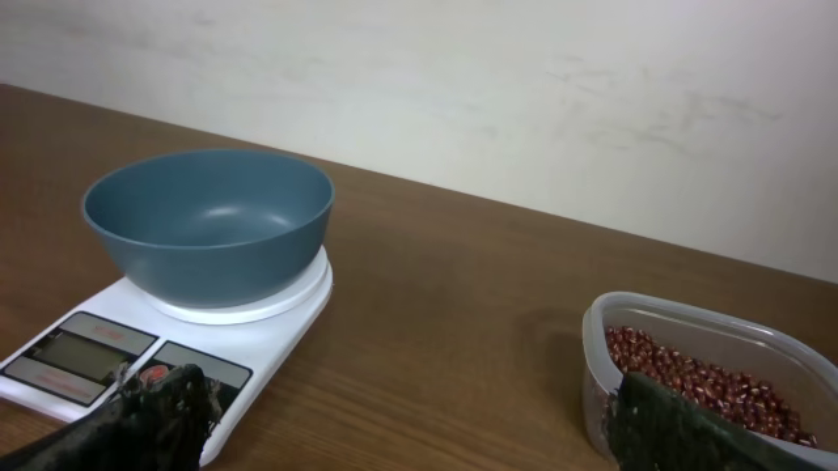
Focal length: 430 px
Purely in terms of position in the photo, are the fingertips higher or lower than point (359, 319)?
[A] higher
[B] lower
[B] lower
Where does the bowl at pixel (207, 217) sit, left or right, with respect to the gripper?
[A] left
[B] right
[A] left
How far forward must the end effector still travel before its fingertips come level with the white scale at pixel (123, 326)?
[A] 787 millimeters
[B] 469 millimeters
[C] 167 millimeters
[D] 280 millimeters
[C] 167 millimeters
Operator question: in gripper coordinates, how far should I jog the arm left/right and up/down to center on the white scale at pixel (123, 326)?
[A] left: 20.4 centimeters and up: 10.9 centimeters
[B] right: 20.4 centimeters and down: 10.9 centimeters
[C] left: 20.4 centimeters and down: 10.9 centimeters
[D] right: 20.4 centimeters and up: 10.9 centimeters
[C] left: 20.4 centimeters and down: 10.9 centimeters
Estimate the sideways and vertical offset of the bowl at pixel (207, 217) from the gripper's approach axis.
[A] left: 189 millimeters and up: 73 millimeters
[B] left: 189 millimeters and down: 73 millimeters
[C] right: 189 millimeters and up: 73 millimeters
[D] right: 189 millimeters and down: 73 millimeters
[B] left: 189 millimeters and down: 73 millimeters
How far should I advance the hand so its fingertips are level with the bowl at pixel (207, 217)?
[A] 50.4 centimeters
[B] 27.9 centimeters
[B] 27.9 centimeters
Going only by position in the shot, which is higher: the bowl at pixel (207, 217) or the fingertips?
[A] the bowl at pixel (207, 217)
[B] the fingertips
[A] the bowl at pixel (207, 217)
